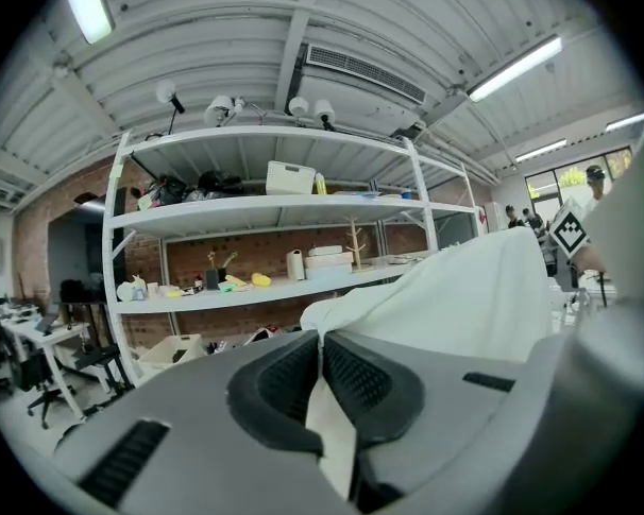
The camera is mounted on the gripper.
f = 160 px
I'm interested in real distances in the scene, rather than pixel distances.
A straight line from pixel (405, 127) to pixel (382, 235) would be 135.8 centimetres long.
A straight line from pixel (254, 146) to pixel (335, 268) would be 86.2 centimetres long.
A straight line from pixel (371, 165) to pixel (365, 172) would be 13.5 centimetres long.
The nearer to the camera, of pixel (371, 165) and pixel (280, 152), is pixel (280, 152).
